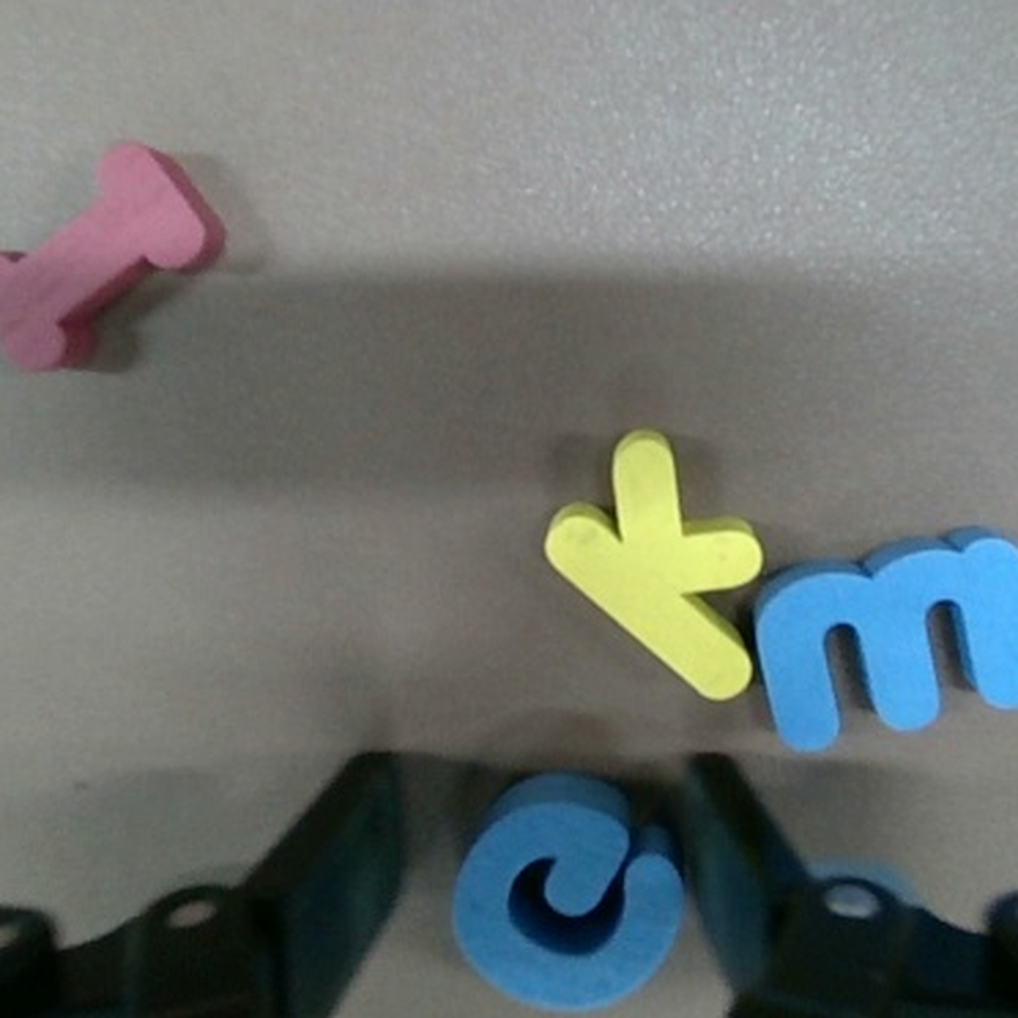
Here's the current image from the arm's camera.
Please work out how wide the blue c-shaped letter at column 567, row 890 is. 0.030 meters
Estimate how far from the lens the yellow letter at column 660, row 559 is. 0.137 meters
